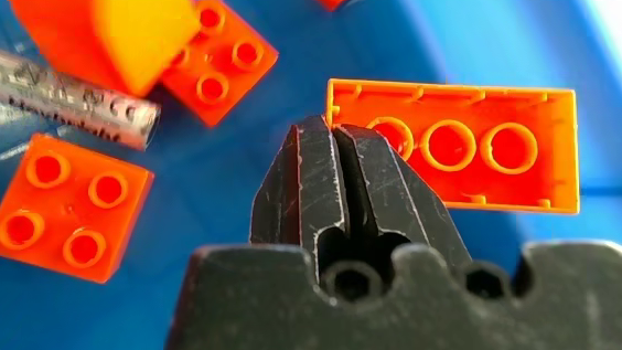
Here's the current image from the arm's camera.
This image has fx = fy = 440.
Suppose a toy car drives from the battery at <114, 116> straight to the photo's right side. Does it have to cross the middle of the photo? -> Yes.
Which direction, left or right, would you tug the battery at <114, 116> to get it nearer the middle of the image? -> Right.
